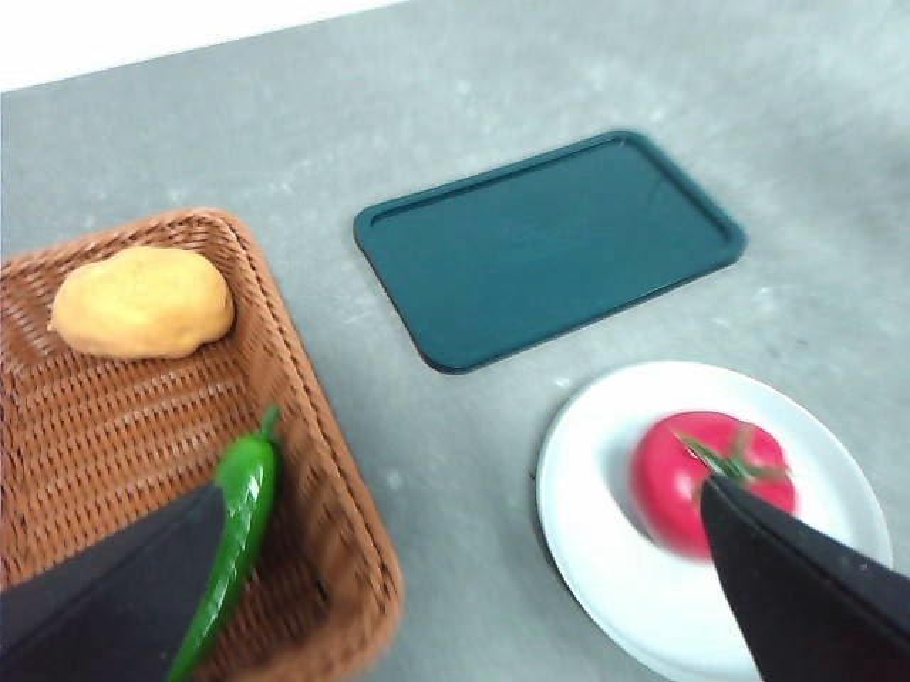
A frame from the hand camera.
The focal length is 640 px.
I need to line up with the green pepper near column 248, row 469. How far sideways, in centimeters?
11.0 centimeters to the left or so.
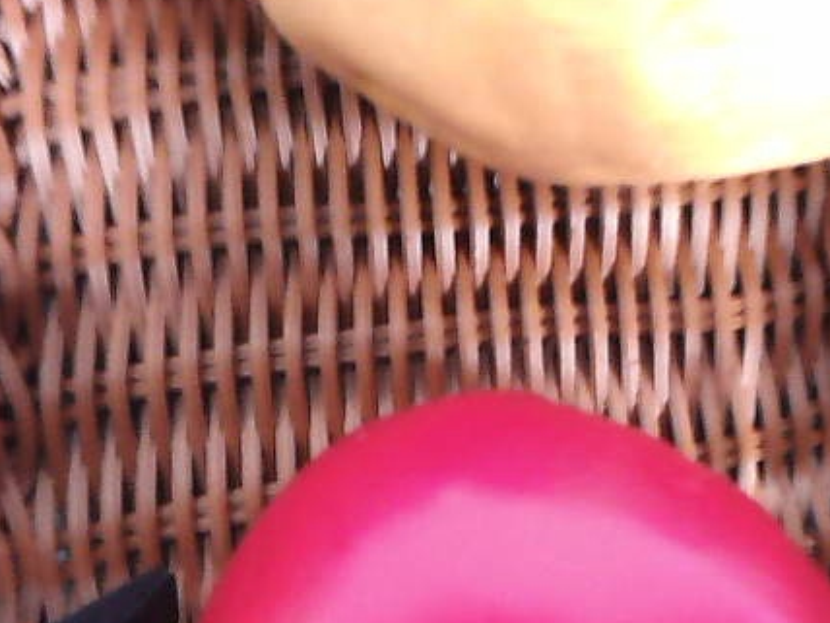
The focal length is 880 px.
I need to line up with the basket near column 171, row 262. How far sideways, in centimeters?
5.4 centimeters to the left or so.
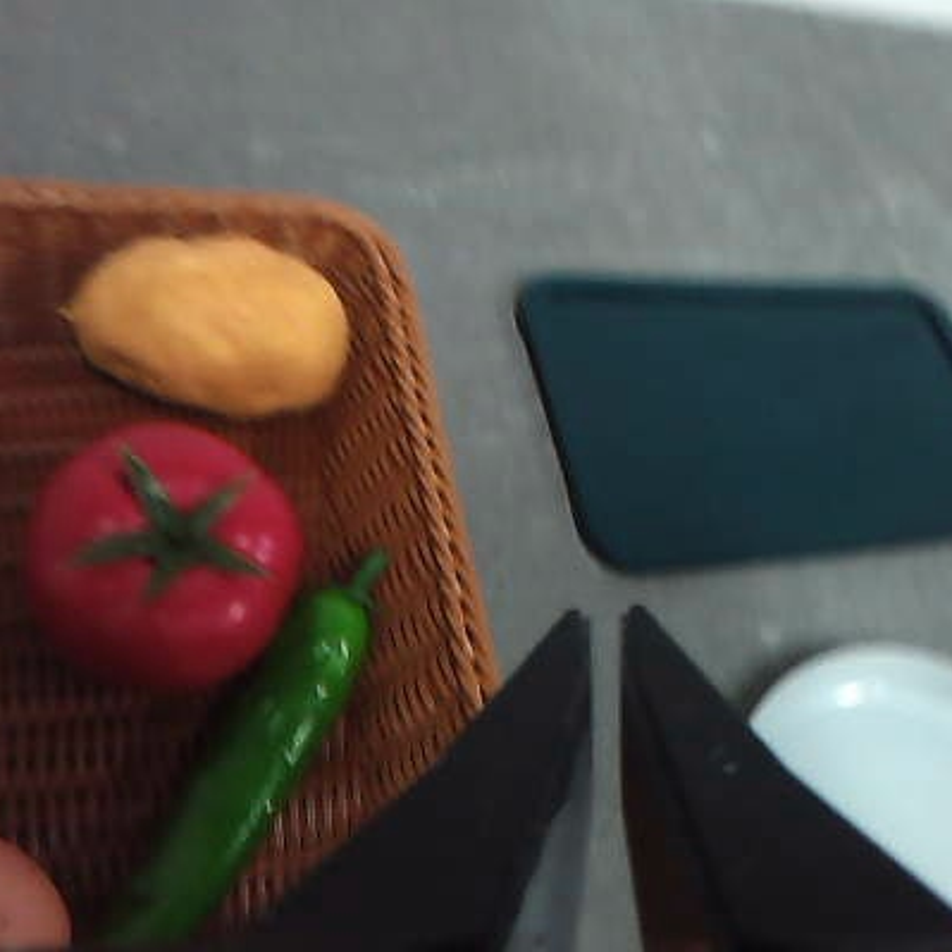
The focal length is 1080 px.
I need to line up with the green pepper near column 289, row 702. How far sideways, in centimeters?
9.9 centimeters to the left or so.
